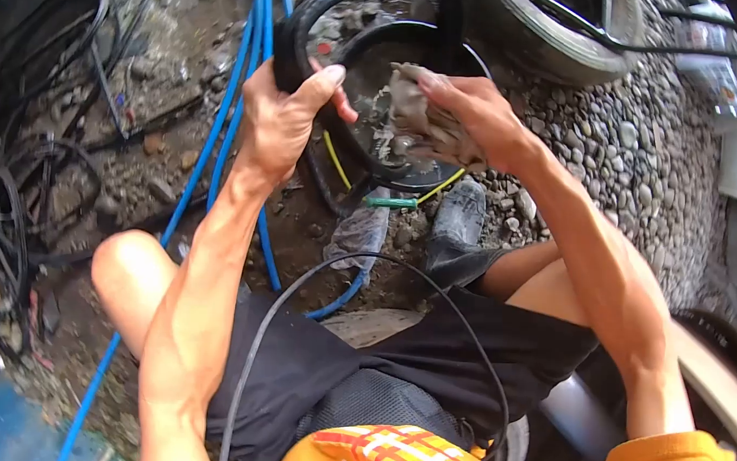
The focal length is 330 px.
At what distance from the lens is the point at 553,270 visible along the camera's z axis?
0.353m

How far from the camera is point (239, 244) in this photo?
277 mm

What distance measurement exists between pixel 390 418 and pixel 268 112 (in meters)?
0.323

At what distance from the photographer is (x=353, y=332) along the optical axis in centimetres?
57.9

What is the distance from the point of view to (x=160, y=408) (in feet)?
0.705

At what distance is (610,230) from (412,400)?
27.8cm

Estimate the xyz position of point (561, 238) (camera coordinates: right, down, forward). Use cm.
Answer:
(19.0, 0.2, 29.1)

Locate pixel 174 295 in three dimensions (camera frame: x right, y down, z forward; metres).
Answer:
(-0.166, 0.050, 0.247)

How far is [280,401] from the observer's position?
0.326m

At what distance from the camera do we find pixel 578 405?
64.1 centimetres

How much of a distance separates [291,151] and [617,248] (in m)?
0.297

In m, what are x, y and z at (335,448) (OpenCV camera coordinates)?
(-0.032, 0.200, 0.261)

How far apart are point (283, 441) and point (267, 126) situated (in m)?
0.339

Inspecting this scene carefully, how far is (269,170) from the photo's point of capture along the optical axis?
0.265m

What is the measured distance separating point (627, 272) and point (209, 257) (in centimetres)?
36.4

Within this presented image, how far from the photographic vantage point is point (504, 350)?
1.155ft

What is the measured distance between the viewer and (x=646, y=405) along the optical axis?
17.1cm
